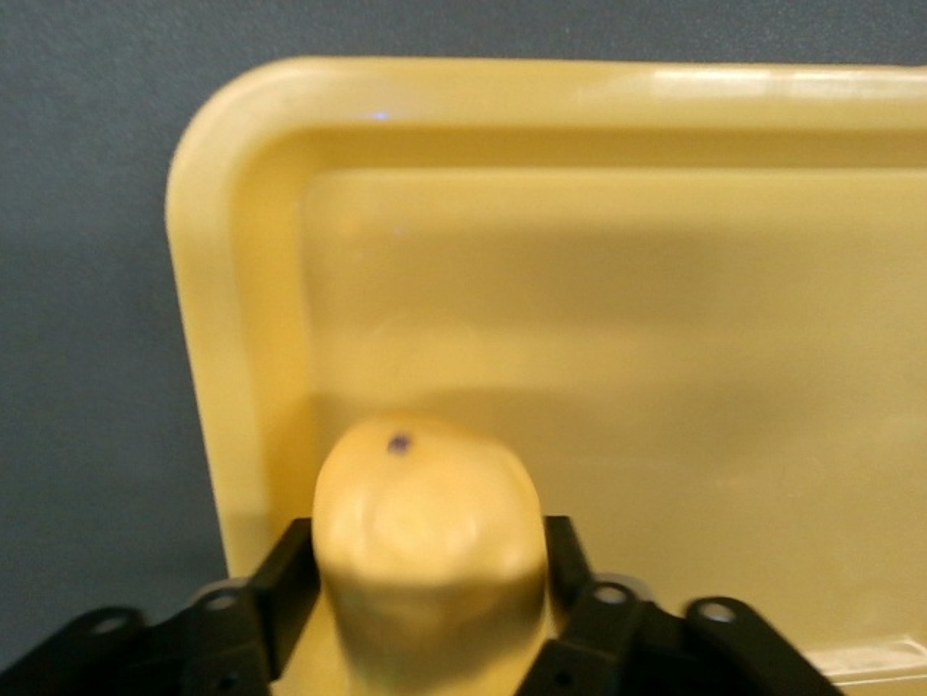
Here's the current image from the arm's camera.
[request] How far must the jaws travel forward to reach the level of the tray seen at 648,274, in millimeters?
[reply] Close to 13 mm.
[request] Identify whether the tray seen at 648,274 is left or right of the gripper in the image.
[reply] That's right.
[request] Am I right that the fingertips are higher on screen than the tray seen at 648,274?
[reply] No.
